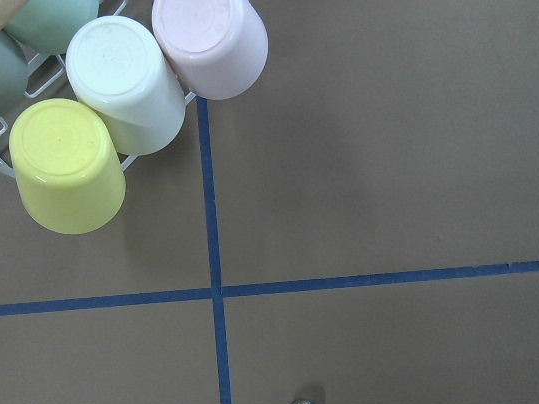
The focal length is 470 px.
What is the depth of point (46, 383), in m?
0.415
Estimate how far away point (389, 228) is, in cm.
42.2
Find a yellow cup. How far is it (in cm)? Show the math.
Position in the image: (70, 179)
Endpoints: (17, 182), (114, 150)
Apparent size = √((114 - 17)² + (182 - 150)²) = 102 px
Actual size ≈ 6.1 cm
Distance from the camera = focal length · actual size / apparent size = 470 · 6.1 / 102 = 28.1 cm
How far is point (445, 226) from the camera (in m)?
0.422
